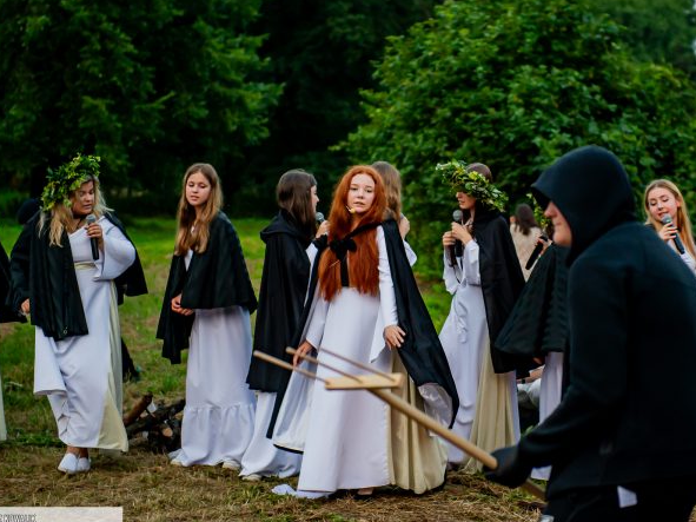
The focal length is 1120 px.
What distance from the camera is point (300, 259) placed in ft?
30.4

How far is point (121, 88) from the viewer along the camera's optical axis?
30411mm

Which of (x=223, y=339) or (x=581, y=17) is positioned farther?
(x=581, y=17)

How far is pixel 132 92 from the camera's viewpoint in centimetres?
3133

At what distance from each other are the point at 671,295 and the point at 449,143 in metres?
13.2

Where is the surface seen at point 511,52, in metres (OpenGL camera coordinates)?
(2.50, 3.18, -16.99)

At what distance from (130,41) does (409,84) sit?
14951 millimetres

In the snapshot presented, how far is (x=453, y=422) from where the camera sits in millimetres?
8660

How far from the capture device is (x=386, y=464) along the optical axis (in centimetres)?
810

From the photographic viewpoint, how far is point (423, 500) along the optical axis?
8083 millimetres

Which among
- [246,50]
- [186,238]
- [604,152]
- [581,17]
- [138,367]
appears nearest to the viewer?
[604,152]

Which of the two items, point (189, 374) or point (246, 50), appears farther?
point (246, 50)

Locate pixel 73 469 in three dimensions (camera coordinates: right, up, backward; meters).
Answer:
(-2.21, -1.68, -9.07)

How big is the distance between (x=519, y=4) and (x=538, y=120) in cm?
299

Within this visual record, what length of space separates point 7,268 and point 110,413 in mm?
2396

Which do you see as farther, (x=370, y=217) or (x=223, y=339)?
(x=223, y=339)

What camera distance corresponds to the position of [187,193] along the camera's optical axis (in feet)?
31.2

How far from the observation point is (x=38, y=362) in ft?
30.3

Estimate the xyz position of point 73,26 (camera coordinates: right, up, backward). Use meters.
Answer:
(-7.14, 6.11, -29.33)

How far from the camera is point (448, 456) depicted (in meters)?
9.25

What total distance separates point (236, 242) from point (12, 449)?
281 centimetres

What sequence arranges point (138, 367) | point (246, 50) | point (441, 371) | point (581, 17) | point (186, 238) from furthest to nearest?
point (246, 50) → point (581, 17) → point (138, 367) → point (186, 238) → point (441, 371)

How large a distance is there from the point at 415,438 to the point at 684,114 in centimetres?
1159
